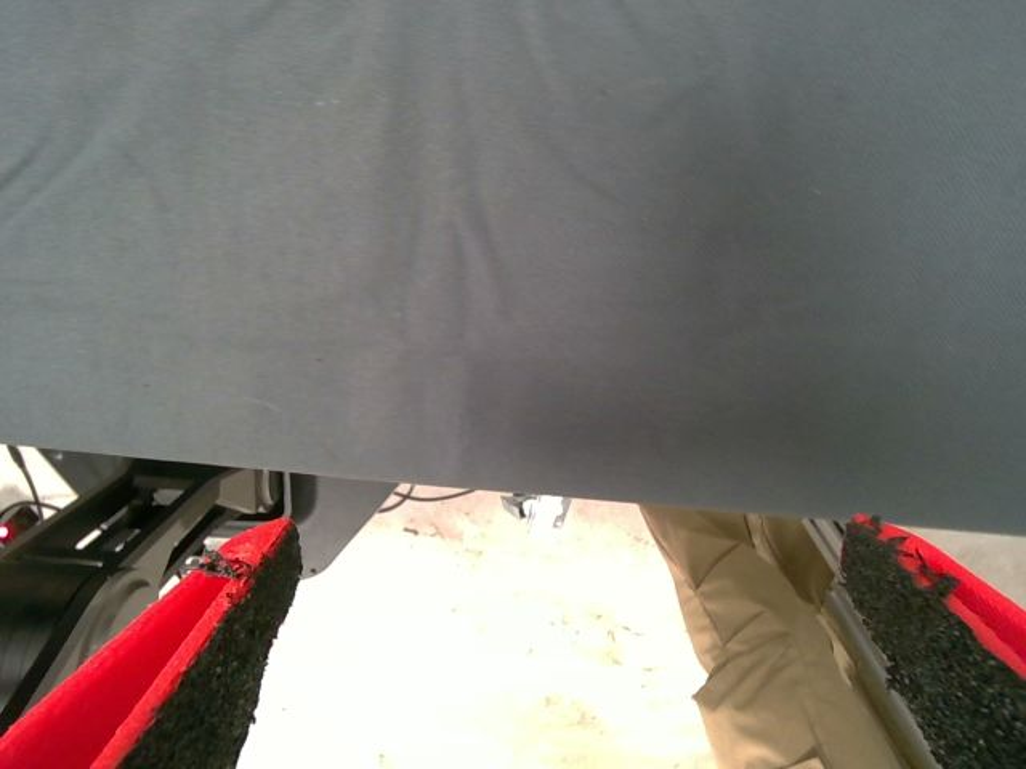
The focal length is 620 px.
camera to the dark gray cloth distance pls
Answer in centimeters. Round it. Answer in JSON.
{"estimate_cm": 18}
